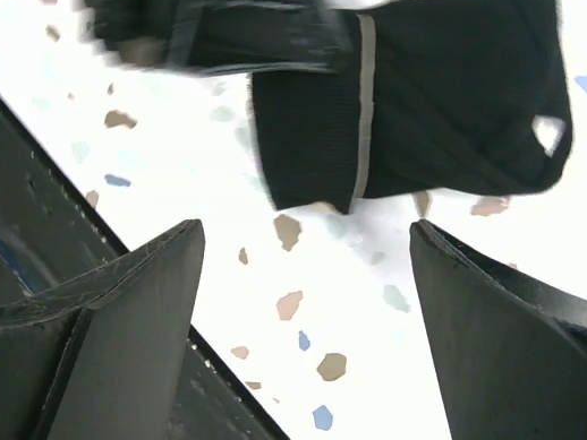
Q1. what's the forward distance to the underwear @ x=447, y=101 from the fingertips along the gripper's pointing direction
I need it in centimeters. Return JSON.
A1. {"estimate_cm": 6.7}

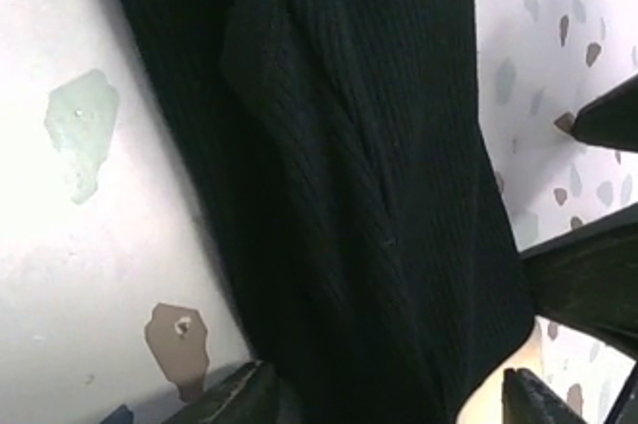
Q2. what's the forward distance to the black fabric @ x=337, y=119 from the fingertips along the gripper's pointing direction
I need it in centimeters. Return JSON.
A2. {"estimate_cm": 2.5}

